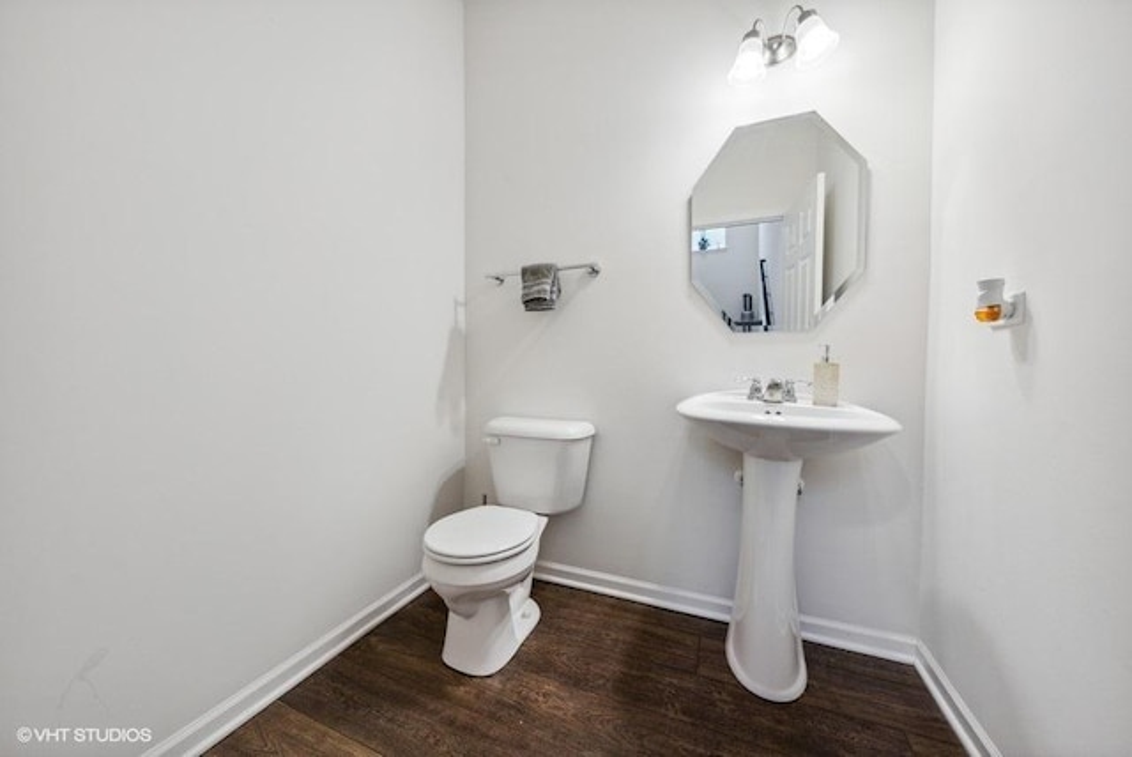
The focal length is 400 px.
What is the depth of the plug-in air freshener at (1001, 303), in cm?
85.5
